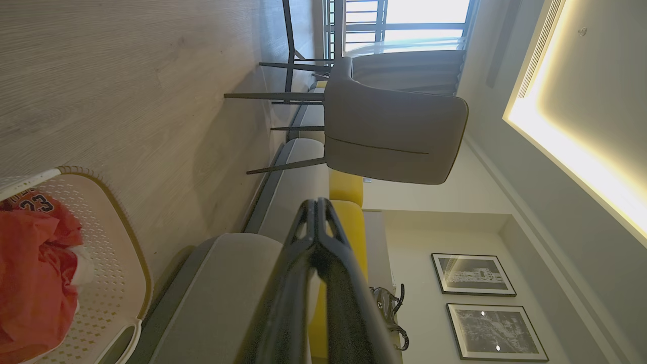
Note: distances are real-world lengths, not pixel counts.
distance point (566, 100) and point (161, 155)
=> It's about 2.94 metres.
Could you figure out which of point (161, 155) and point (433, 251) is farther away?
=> My answer is point (433, 251).
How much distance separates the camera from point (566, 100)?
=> The depth is 2.04 metres.
